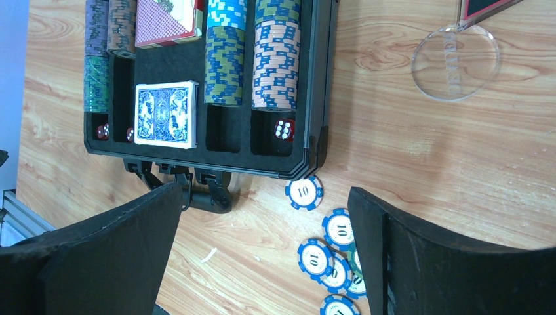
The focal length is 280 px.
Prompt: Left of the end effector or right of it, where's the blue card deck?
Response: left

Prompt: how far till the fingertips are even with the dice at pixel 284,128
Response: ~4 in

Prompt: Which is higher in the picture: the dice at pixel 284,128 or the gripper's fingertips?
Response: the dice at pixel 284,128

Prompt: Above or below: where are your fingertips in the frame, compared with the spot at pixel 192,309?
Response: above

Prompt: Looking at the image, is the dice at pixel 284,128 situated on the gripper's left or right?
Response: right

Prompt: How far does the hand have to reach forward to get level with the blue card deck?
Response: ~6 in

